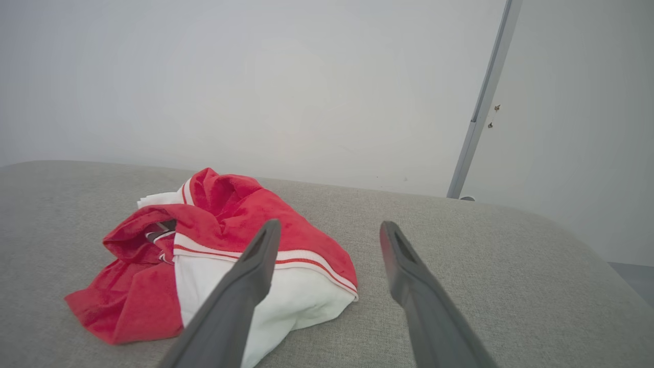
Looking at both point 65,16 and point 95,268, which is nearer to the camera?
point 95,268

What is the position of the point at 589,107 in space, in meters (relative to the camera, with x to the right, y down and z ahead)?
(0.531, -0.152, 0.480)

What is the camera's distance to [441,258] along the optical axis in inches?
10.53

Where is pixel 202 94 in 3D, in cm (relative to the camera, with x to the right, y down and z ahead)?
(-25.2, -18.3, 51.8)

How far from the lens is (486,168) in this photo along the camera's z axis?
567 millimetres

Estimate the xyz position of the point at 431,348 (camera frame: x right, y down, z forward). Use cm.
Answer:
(2.6, 4.1, 6.1)

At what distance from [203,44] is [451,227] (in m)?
0.530

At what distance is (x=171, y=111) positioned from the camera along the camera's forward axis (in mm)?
541

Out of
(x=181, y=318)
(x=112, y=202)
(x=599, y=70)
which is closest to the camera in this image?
(x=181, y=318)

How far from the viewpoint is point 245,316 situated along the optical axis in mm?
74

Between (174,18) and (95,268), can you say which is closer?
(95,268)

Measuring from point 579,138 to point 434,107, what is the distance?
0.329 m

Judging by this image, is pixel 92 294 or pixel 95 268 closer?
pixel 92 294

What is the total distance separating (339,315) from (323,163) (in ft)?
1.270

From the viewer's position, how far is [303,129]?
53.1cm

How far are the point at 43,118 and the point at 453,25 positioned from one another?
3.059ft

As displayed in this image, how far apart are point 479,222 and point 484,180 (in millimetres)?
295

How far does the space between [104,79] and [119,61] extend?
0.205 feet

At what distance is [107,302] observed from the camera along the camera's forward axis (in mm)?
181

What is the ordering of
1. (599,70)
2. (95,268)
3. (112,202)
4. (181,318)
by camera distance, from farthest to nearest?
(599,70), (112,202), (95,268), (181,318)

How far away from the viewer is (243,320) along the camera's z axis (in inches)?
2.88

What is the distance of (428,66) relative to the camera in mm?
460

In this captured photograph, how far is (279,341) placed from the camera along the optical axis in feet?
0.583
